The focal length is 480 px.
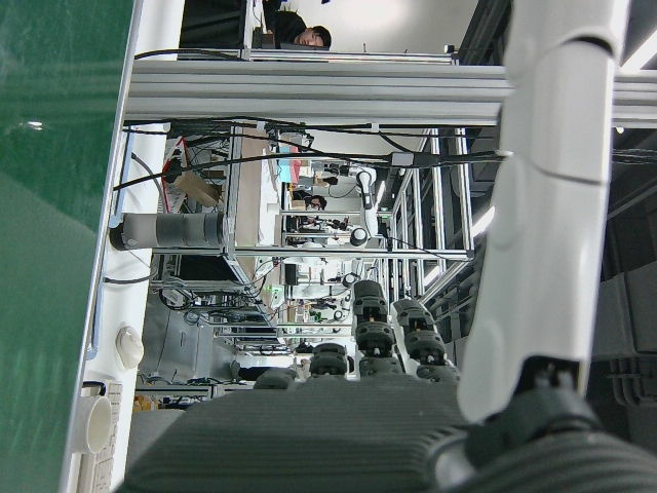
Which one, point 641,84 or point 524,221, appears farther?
point 641,84

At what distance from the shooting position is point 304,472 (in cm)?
9.4

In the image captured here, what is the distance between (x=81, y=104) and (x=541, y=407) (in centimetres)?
32.7

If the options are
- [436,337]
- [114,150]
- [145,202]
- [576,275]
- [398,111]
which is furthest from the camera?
[145,202]

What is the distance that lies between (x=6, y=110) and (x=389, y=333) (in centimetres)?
21.6

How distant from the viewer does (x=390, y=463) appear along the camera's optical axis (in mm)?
91

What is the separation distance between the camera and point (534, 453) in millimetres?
80

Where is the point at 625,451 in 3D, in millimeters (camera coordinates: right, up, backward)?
(49, -33, -78)

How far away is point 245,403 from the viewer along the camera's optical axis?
11.2 centimetres

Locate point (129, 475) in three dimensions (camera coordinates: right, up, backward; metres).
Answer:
(-0.040, -0.045, -0.095)

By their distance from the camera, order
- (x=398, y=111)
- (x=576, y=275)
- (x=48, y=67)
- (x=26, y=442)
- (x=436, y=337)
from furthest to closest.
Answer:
1. (x=398, y=111)
2. (x=48, y=67)
3. (x=26, y=442)
4. (x=436, y=337)
5. (x=576, y=275)

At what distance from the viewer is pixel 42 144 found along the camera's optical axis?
266 mm

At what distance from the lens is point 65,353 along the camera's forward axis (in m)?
0.288

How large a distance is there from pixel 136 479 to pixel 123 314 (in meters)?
1.030

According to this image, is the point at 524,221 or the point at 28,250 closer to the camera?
the point at 524,221

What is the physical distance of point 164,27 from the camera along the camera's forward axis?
1.268m

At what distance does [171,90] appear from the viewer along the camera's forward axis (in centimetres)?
51.8

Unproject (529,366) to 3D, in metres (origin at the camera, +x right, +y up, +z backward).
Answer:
(0.036, -0.021, -0.085)

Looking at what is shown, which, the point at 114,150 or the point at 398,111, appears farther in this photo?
the point at 398,111

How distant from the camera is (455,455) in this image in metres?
0.092

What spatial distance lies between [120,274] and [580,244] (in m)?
1.054

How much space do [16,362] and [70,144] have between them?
134mm

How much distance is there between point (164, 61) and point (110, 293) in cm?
59.0
